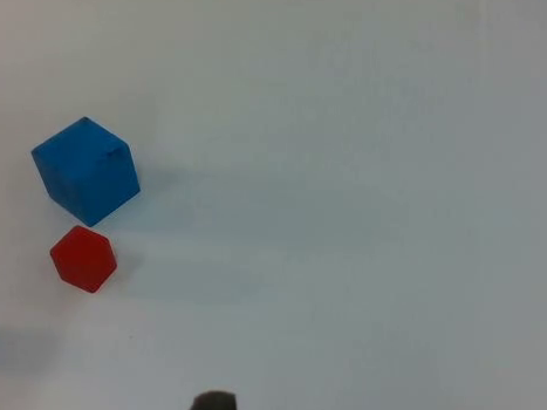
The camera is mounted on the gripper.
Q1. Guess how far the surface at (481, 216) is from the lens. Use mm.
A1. 516

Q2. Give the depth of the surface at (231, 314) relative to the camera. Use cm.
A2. 46.4

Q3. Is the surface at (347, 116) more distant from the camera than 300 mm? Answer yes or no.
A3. Yes

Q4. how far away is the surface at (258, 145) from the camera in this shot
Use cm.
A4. 57.6

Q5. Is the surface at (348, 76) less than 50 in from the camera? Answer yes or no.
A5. Yes

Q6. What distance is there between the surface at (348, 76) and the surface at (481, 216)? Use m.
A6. 0.188

